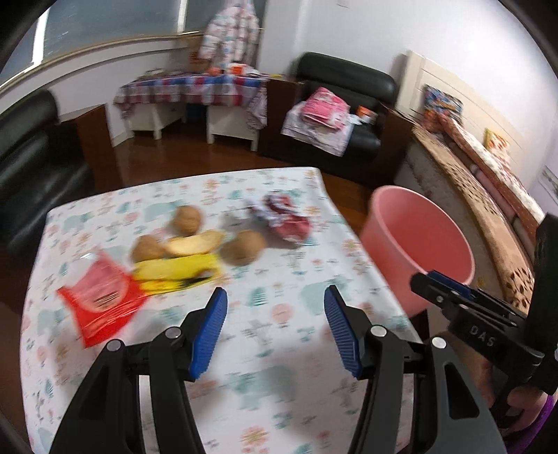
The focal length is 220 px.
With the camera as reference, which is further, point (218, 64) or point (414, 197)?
point (218, 64)

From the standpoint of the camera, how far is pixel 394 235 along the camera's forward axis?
0.42 meters

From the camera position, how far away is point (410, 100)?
48.39 inches

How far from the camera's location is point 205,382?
0.15 meters

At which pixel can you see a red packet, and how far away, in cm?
(101,300), 16.5 cm

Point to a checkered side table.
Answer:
(195, 87)

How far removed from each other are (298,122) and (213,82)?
0.62 m

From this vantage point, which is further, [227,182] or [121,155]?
[121,155]

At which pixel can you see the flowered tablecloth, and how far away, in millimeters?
[279, 314], 211 millimeters

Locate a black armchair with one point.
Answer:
[31, 163]

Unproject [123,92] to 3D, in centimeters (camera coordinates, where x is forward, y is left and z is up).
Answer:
(112.6, 127.5, 119.7)

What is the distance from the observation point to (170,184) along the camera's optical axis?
0.31m

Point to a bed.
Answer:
(488, 188)

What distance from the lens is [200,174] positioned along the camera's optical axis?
120.3 centimetres

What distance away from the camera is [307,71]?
128.9 centimetres

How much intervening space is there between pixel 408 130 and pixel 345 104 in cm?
47.8

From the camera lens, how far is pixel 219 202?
30.8 centimetres

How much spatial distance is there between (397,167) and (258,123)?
91.8cm

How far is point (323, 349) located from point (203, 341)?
6.03 inches

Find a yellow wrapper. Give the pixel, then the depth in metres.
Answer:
(178, 276), 0.202 metres

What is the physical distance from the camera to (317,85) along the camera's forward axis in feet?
4.25

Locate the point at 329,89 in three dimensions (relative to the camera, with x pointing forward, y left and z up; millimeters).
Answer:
(1287, -385, 1092)

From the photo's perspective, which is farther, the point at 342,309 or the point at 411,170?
the point at 411,170
